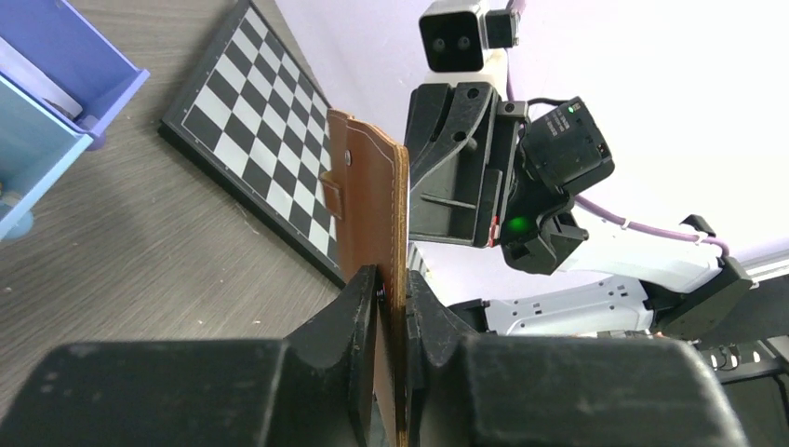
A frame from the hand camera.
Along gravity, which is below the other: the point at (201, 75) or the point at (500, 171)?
point at (201, 75)
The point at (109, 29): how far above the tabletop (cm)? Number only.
0.0
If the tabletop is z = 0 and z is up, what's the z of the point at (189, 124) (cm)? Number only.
2.1
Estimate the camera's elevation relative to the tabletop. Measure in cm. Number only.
26.5
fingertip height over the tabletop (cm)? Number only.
20.6
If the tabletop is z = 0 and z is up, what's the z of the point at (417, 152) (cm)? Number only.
21.5
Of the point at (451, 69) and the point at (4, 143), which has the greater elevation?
point at (451, 69)
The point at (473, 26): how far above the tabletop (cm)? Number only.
27.0
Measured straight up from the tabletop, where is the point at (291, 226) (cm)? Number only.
2.0
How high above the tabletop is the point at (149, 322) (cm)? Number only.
0.0
